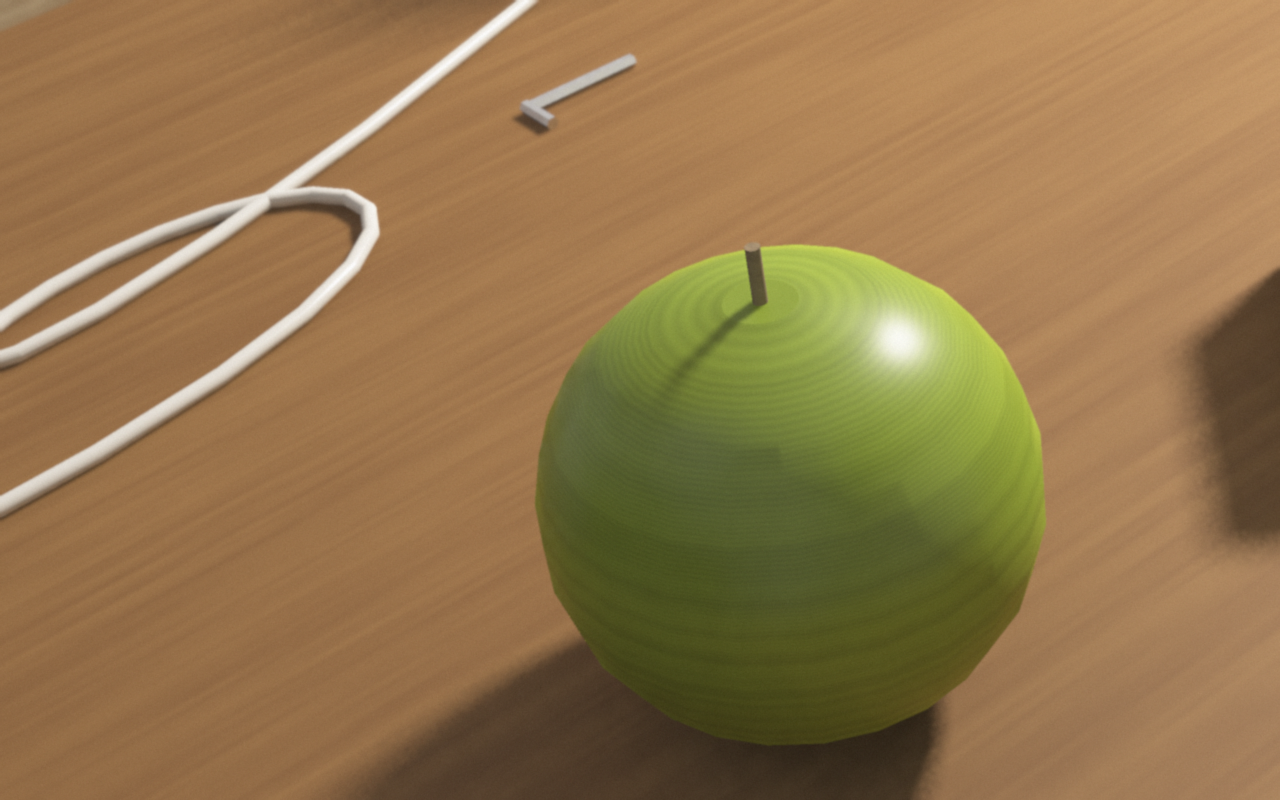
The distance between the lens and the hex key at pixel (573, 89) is 56.5 centimeters.
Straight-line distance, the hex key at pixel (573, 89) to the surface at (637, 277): 9.1 centimeters.
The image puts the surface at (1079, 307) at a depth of 45.6 centimeters.
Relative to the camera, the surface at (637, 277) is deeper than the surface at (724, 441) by 17.0 centimeters.
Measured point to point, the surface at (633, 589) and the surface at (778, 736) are 3.6 centimeters apart.
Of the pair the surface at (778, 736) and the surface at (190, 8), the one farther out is the surface at (190, 8).
